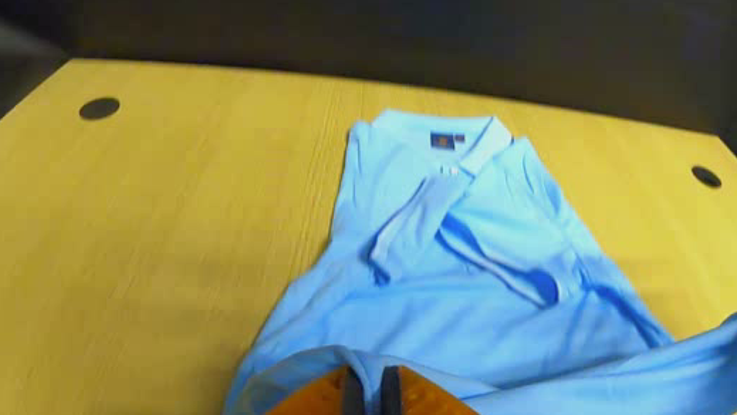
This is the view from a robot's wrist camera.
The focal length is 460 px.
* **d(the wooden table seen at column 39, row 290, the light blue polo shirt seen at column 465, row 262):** 349 mm
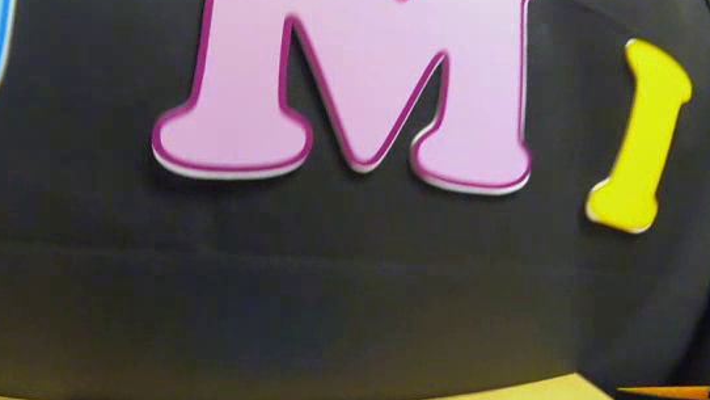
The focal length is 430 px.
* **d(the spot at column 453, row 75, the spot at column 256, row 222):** 219 mm
